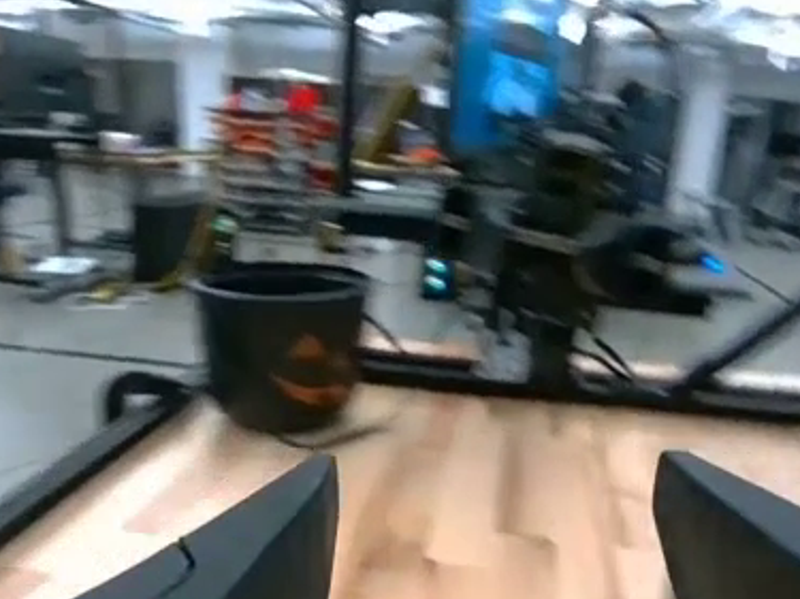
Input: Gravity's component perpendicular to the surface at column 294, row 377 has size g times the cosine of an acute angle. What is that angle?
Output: 86 deg.
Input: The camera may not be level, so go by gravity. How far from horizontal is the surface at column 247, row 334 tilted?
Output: 85 deg.
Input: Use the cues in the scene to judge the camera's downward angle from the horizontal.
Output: 15 deg.
